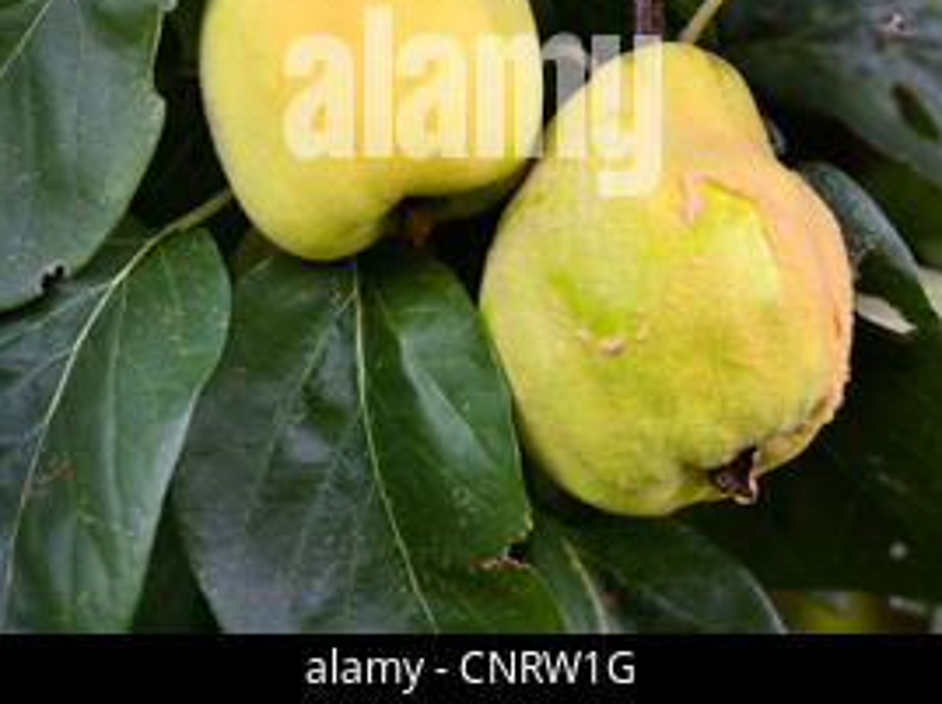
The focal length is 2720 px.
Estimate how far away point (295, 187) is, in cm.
54.2
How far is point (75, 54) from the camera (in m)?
0.566
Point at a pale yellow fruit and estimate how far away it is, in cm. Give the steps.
Location: (667, 292)
Endpoints: (660, 47), (674, 509)
Size in pixels = sqrt((674 - 660)^2 + (509 - 47)^2) = 462 px
Real size ≈ 9.2 cm
Depth = focal length * real size / size in pixels = 2720 * 9.2 / 462 = 54.2 cm
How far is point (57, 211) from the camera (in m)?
0.558
